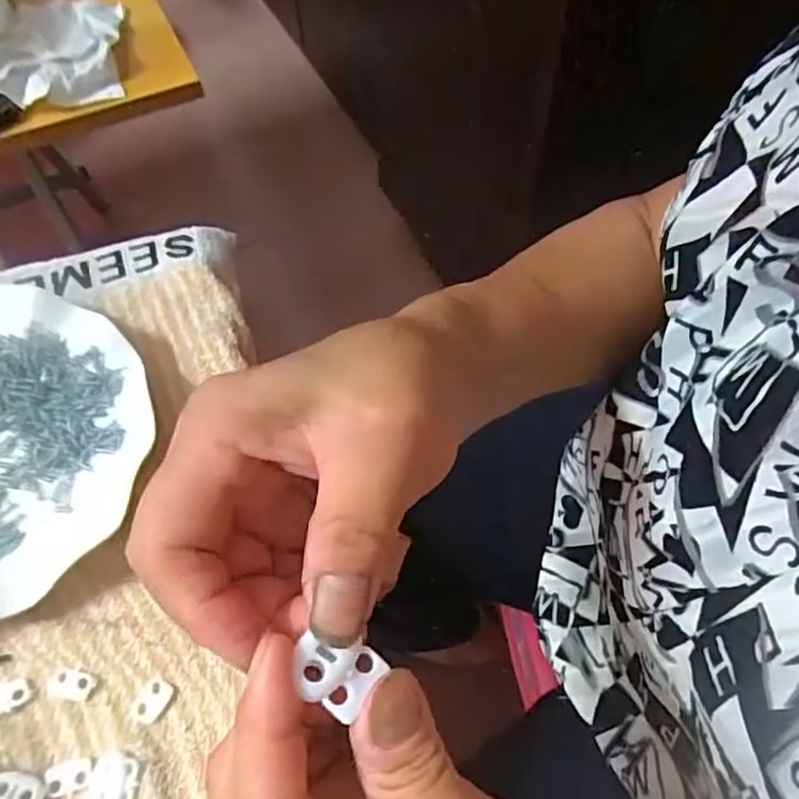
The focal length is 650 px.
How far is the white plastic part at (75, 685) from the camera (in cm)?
29.9
